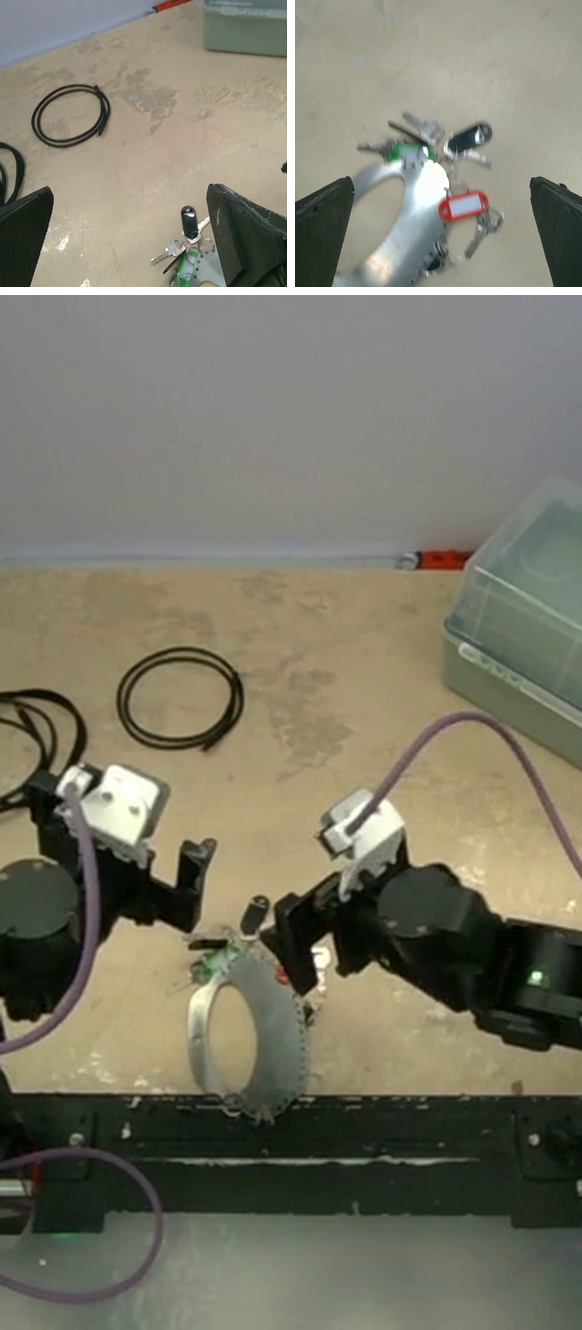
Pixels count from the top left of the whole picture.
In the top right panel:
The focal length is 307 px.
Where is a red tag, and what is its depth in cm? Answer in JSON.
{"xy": [463, 205], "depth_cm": 29.2}
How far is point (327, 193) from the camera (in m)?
0.12
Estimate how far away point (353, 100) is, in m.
0.36
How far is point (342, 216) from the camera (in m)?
0.13
